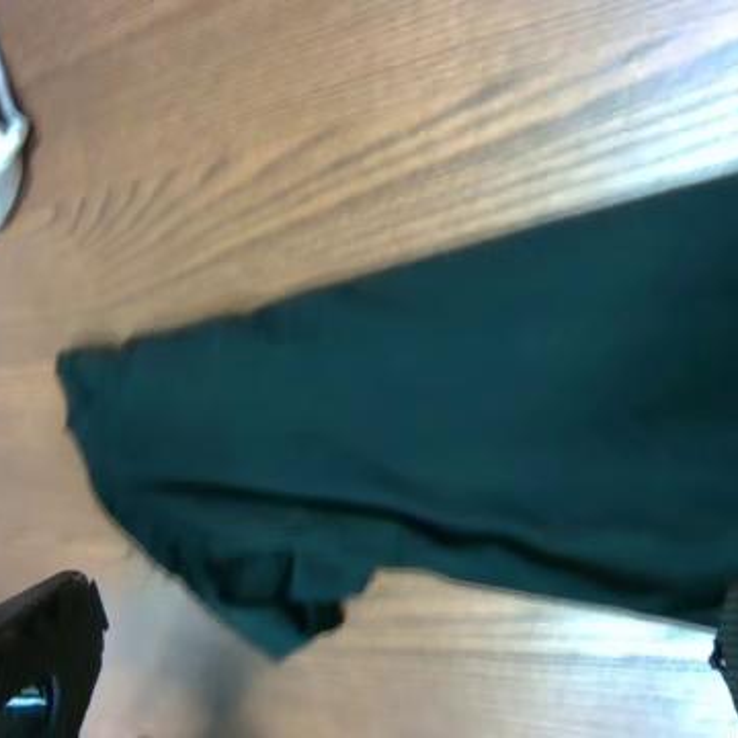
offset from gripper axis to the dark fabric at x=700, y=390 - Right: 0.131 metres, down: 0.065 metres
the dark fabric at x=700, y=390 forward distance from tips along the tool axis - 0.201 metres
